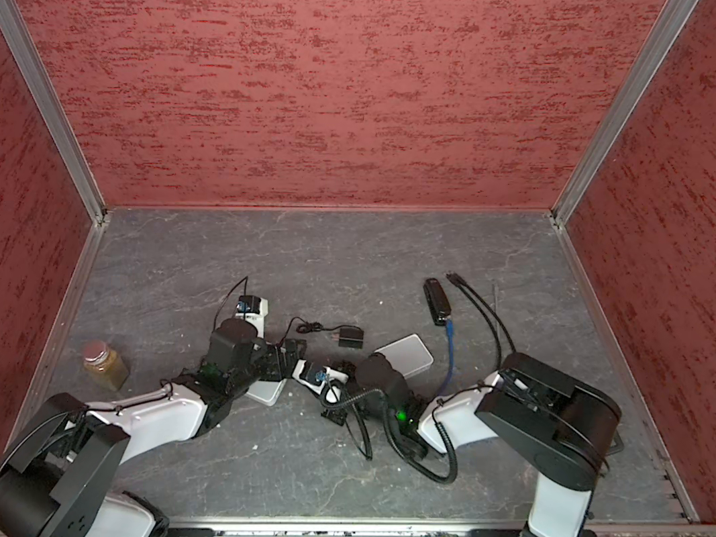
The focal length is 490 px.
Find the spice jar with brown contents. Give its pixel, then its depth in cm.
(109, 364), 87.0 cm
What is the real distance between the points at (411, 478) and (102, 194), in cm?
97.8
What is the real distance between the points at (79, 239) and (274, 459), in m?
0.737
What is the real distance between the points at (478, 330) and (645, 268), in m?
0.351
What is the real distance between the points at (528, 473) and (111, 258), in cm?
97.3
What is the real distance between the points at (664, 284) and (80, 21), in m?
1.208
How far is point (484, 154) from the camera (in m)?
1.144
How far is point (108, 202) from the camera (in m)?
1.267
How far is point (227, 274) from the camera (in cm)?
111.2
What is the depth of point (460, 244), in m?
1.184
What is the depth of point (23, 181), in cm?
95.9
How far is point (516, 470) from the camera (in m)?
0.841
